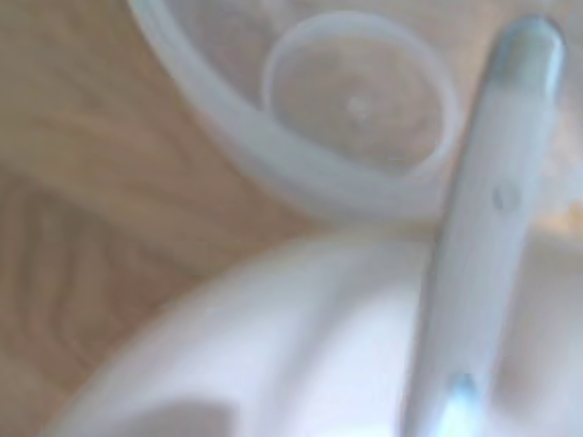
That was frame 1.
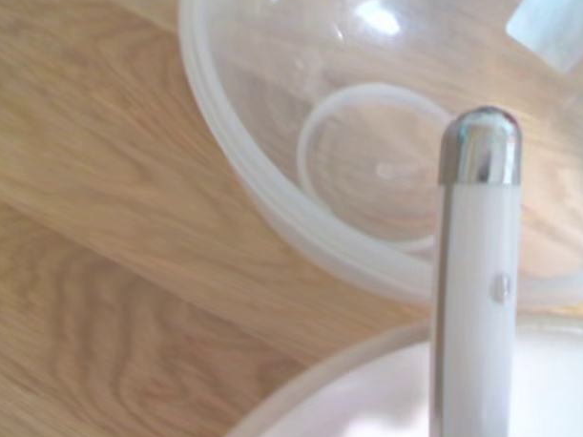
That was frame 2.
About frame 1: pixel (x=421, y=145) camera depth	260mm
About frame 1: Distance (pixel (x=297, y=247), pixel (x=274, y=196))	23mm
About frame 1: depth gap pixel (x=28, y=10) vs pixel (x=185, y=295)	38mm
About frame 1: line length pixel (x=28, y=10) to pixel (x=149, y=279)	127mm
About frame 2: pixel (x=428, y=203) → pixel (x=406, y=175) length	17mm
